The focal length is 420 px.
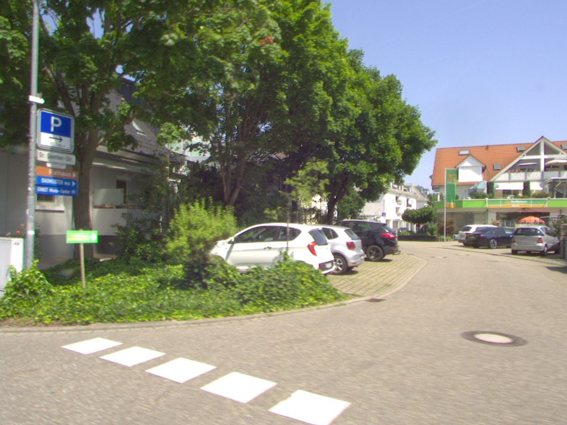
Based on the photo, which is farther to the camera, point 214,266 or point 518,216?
point 518,216

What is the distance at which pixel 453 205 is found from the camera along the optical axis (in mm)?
39566

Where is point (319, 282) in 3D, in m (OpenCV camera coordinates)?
(0.71, 1.32, 8.26)

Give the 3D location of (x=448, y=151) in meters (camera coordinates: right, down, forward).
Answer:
(22.71, -8.09, 57.76)

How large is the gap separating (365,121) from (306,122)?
6.01 meters

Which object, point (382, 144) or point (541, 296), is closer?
point (541, 296)

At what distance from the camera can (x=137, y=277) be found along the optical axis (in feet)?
28.3

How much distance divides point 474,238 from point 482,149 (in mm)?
30355

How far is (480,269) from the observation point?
49.2ft

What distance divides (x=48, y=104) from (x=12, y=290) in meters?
3.42

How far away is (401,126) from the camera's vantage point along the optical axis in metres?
20.4

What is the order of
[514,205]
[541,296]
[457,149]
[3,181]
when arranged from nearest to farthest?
[541,296] < [3,181] < [514,205] < [457,149]

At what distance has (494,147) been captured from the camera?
5577cm

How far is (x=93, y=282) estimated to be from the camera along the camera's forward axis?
8.08m

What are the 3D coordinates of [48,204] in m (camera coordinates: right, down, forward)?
(-8.27, -0.27, 14.50)

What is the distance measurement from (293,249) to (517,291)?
5322mm

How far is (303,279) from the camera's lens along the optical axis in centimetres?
796

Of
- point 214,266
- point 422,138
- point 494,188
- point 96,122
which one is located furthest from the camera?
point 494,188

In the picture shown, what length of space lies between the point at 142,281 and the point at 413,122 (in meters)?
20.9

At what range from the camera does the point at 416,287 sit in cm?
1045

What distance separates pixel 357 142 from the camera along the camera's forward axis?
18970 mm

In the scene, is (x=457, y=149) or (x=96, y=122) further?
(x=457, y=149)

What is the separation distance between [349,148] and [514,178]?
38052 millimetres
